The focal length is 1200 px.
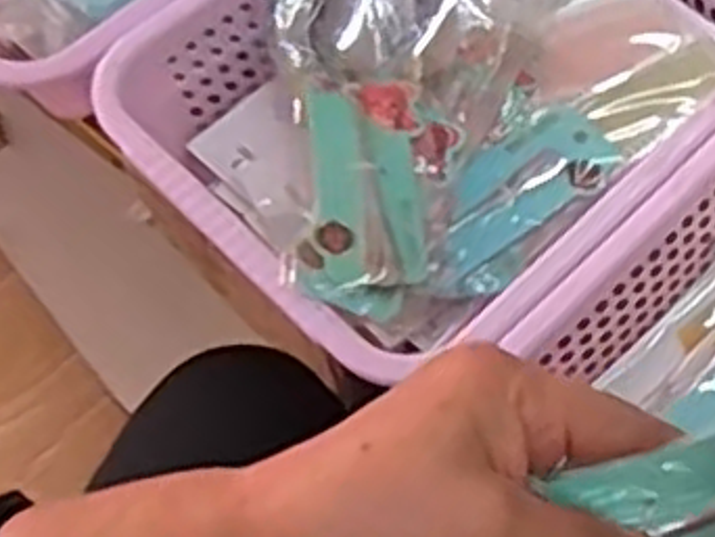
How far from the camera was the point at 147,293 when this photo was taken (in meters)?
1.198

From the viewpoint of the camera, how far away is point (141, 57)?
23.97 inches

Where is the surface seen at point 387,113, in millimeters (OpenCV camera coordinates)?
(15, -77, 594)

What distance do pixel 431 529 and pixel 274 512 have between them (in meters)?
0.042

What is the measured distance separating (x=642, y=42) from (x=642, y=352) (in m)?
0.187

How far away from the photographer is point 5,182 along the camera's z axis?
1.223m

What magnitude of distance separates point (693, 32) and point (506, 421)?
39.8 cm

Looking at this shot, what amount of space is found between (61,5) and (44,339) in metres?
0.584

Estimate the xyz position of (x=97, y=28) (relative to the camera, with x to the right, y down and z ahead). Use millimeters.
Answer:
(-131, -122, 618)

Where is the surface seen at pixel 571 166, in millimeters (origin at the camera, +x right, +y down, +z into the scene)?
(111, -53, 614)

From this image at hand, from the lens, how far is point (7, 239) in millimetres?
1209

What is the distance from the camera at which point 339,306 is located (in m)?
0.539

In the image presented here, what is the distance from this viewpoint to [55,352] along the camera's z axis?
1160mm

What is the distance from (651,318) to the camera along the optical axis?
22.84 inches

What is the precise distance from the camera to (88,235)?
3.939 ft

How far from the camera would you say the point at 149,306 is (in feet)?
3.927
